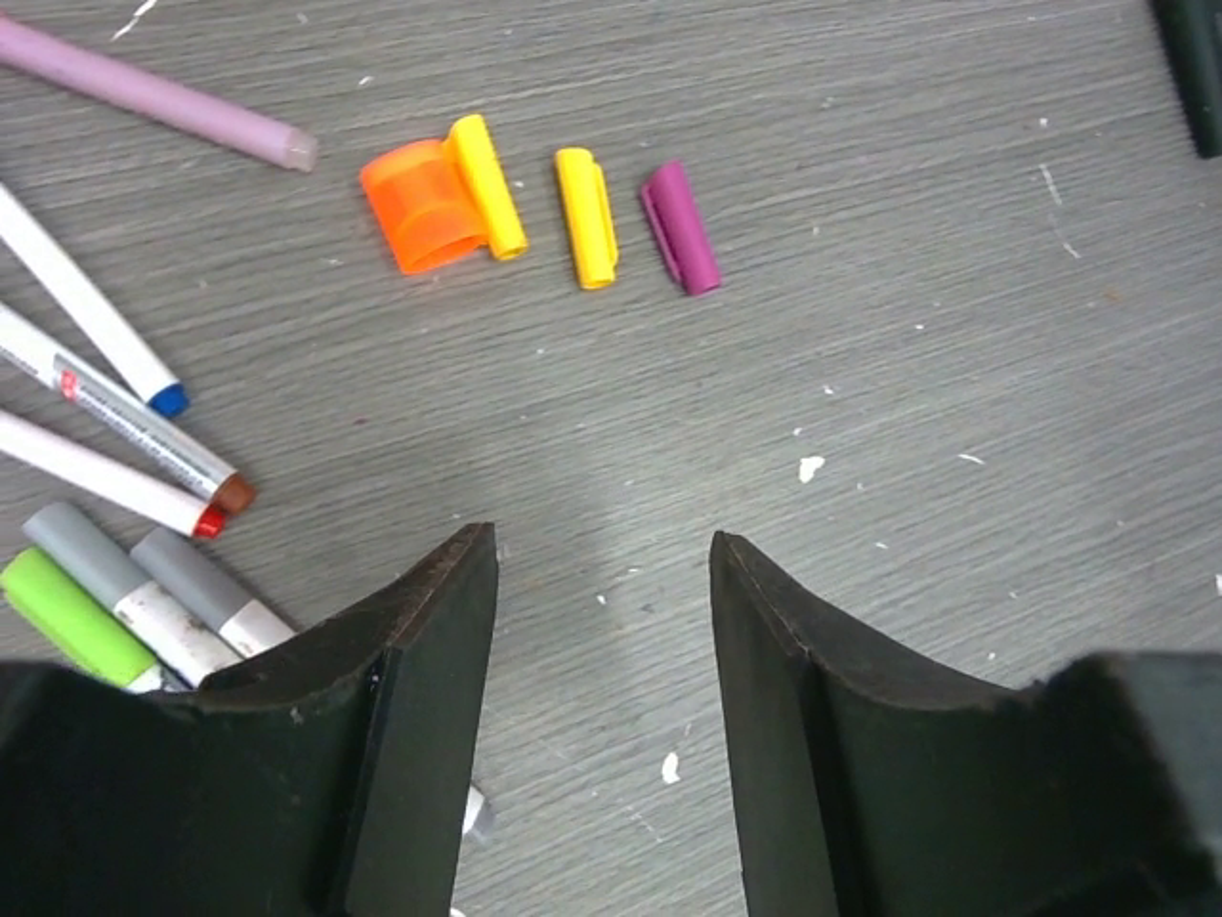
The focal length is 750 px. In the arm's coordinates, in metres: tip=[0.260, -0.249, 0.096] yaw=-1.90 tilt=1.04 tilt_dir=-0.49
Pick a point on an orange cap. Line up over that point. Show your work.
Orange cap: at (430, 220)
Going straight down, the gripper lands at: (534, 551)
Gap right in the picture ≈ -0.036 m
Gap up in the picture ≈ 0.092 m
Picture right, in the arm's axes = (cos(yaw), sin(yaw)) = (cos(-1.90), sin(-1.90)) = (-0.323, -0.946)
Picture up, in the arm's axes = (-sin(yaw), cos(yaw)) = (0.946, -0.323)
Move = gap right × picture right + gap up × picture up = -0.036 × (-0.323, -0.946) + 0.092 × (0.946, -0.323) = (0.099, 0.004) m
Target = tip + move = (0.260, -0.249) + (0.099, 0.004) = (0.359, -0.245) m
Distance to move = √(0.099² + 0.004²) = 0.099 m
Lined up before moving (within 0.02 m)? 0.099 ≥ 0.02, so no
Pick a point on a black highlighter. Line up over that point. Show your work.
Black highlighter: at (1190, 37)
Going straight down, the gripper lands at: (534, 551)
Gap right in the picture ≈ 0.253 m
Gap up in the picture ≈ 0.207 m
Picture right, in the arm's axes = (cos(yaw), sin(yaw)) = (cos(-1.90), sin(-1.90)) = (-0.323, -0.946)
Picture up, in the arm's axes = (-sin(yaw), cos(yaw)) = (0.946, -0.323)
Move = gap right × picture right + gap up × picture up = 0.253 × (-0.323, -0.946) + 0.207 × (0.946, -0.323) = (0.114, -0.306) m
Target = tip + move = (0.260, -0.249) + (0.114, -0.306) = (0.374, -0.555) m
Distance to move = √(0.114² + (-0.306)²) = 0.327 m
Lined up before moving (within 0.02 m)? 0.327 ≥ 0.02, so no
